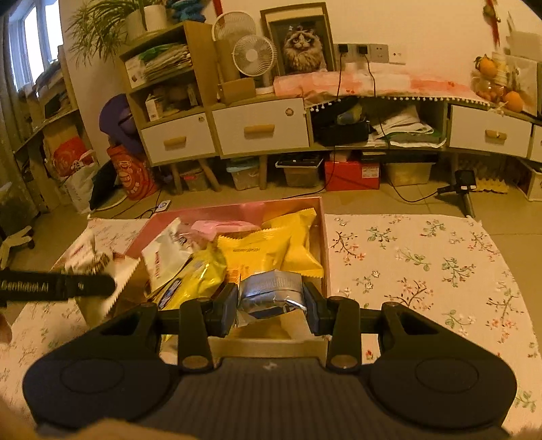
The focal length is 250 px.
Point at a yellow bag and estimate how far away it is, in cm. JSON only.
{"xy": [300, 260], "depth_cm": 24.0}
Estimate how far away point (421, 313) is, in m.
0.209
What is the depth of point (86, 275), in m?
0.155
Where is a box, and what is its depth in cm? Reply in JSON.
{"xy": [352, 174], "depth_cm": 97.1}
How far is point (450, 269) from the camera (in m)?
0.240
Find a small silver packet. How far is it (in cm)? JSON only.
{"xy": [270, 293], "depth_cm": 12.4}
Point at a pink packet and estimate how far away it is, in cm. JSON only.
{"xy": [207, 228], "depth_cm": 26.0}
